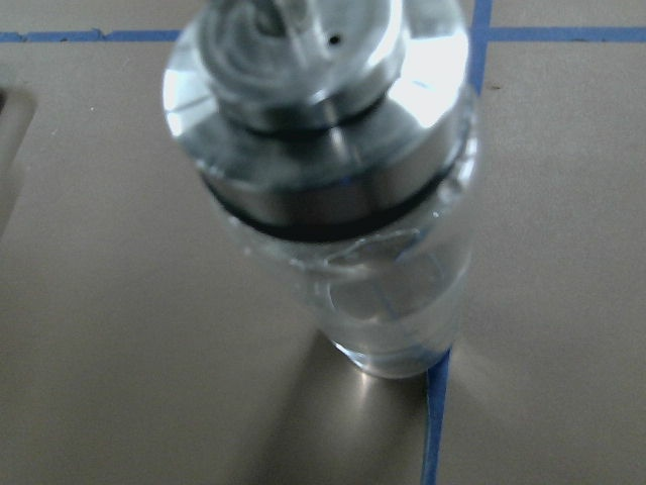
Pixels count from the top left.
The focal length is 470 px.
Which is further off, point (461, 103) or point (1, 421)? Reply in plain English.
My answer is point (1, 421).

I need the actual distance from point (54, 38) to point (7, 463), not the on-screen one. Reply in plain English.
I'd say 29.3 centimeters.

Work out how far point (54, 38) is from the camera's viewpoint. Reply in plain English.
Close to 35.1 centimeters.

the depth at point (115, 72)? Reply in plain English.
That's 32.5 centimeters.

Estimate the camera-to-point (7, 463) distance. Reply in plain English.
About 23.8 centimeters from the camera.

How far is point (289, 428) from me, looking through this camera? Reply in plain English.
I'd estimate 21.6 centimeters.

